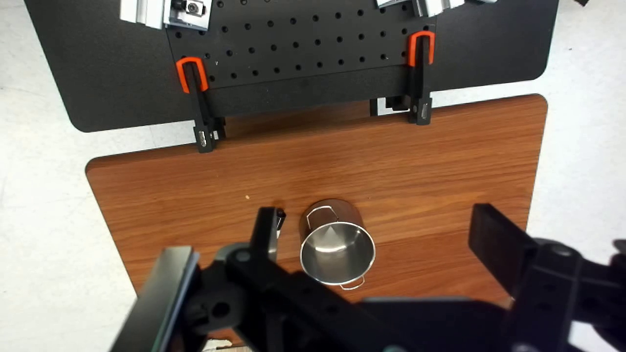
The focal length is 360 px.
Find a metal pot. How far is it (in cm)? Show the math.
Location: (338, 251)
Edges: (337, 199), (337, 285)
Apparent size = 285 - 199 = 86 px
Actual size ≈ 11.1 cm
Depth = focal length · actual size / apparent size = 360 · 11.1 / 86 = 46.5 cm
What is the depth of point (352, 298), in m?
0.567
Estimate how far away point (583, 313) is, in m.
0.110
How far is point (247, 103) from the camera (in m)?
0.441
